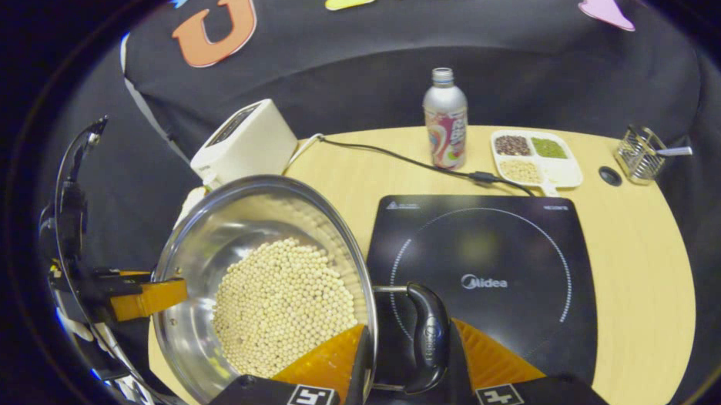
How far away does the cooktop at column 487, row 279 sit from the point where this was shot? around 8.0 in
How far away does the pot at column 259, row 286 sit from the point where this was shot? around 8.9 in
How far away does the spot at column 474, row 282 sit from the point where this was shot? around 8.0 in
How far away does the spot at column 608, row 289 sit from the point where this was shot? around 6.4 in
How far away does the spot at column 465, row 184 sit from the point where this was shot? around 13.7 in
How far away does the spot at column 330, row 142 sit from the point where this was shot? around 21.0 in
